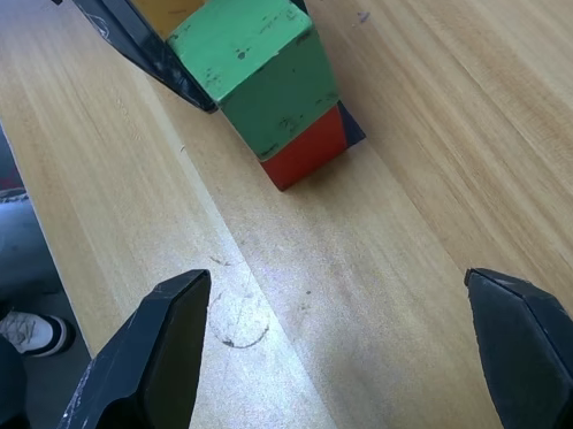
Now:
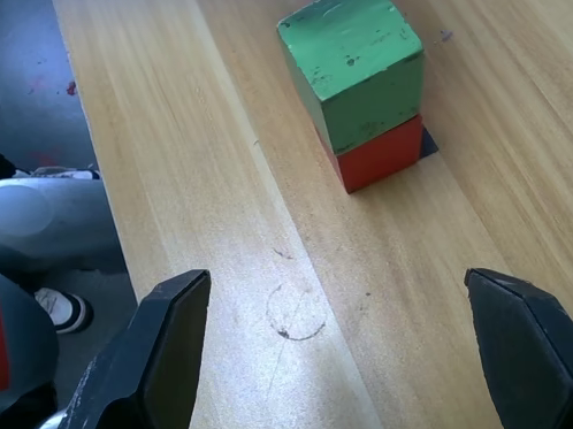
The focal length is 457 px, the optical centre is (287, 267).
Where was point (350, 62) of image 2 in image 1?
[241, 56]
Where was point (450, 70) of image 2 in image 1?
[370, 53]
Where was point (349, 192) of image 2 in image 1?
[281, 190]
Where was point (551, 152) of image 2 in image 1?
[477, 126]
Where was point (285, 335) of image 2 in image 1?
[230, 344]
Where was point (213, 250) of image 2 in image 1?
[150, 265]
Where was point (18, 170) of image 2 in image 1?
out of view
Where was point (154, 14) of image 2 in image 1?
[67, 26]
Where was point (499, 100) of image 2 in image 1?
[422, 78]
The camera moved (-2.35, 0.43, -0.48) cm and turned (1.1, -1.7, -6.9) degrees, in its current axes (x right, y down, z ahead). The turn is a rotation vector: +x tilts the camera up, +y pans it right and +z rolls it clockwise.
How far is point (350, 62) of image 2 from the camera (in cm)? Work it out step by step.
Same point in image 1: (241, 56)
Lens distortion: small
With the camera's turn undone = (241, 56) rotated by (-1.1, 1.7, 6.9) degrees = (280, 64)
Disparity in x = 280 − 350 = -70 px
Pixels from centre = 280 − 287 = -7 px
Depth = (focal length × move right − pixels from centre × move ahead) / disparity = (457 × (-2.35) − (-7) × (-0.48)) / (-70) = (-1073.95 − 3.36) / (-70) = -1077.31 / (-70) = 15.4 cm
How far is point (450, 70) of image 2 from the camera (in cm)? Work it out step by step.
Same point in image 1: (370, 53)
Lens distortion: small
With the camera's turn undone = (370, 53) rotated by (-1.1, 1.7, 6.9) degrees = (408, 74)
Disparity in x = 408 − 450 = -42 px
Pixels from centre = 408 − 287 = 121 px
Depth = (focal length × move right − pixels from centre × move ahead) / disparity = (457 × (-2.35) − 121 × (-0.48)) / (-42) = (-1073.95 − (-58.08)) / (-42) = -1015.87 / (-42) = 24.2 cm
